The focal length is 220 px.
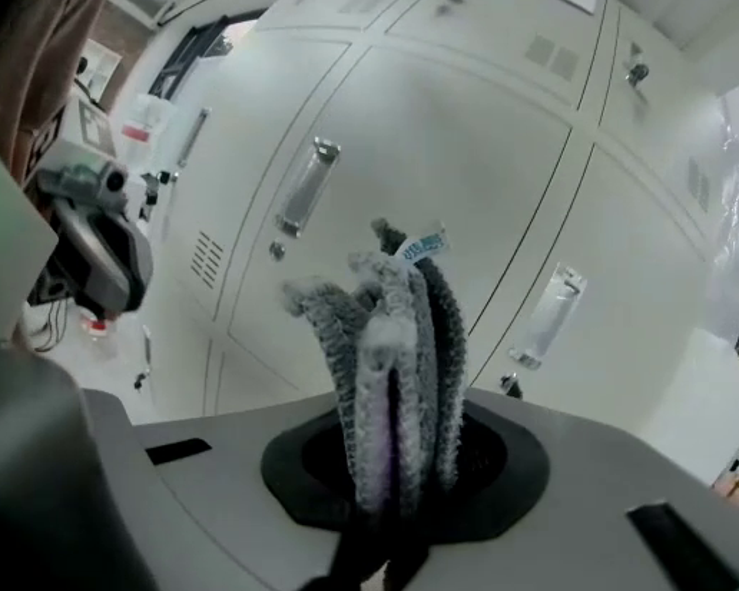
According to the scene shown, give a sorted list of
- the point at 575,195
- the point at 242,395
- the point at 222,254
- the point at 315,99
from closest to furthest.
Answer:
the point at 575,195 < the point at 315,99 < the point at 222,254 < the point at 242,395

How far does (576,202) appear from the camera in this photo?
142 millimetres

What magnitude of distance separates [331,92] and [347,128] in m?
0.063

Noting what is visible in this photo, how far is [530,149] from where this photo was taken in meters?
0.148

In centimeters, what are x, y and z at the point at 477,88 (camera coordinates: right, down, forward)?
(10.6, -22.0, 15.1)

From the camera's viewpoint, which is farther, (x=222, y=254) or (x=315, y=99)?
(x=222, y=254)

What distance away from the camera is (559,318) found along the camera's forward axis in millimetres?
164

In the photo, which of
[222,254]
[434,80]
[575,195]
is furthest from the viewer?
[222,254]

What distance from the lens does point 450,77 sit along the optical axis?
0.514ft

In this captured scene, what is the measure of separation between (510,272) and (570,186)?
113 millimetres

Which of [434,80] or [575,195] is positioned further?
[434,80]

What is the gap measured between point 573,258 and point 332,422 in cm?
23.8

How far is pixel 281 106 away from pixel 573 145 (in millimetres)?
350

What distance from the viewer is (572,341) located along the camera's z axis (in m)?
0.162

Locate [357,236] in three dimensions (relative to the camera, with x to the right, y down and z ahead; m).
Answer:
(-0.013, -0.058, 0.212)

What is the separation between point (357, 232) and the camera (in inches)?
8.31

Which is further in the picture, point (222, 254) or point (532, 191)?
point (222, 254)

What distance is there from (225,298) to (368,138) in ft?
0.883

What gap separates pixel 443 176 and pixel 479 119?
76mm

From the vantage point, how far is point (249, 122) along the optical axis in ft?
0.768

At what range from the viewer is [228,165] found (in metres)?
0.251

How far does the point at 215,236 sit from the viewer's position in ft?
0.888

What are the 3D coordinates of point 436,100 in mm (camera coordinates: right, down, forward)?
(62, -202, 167)
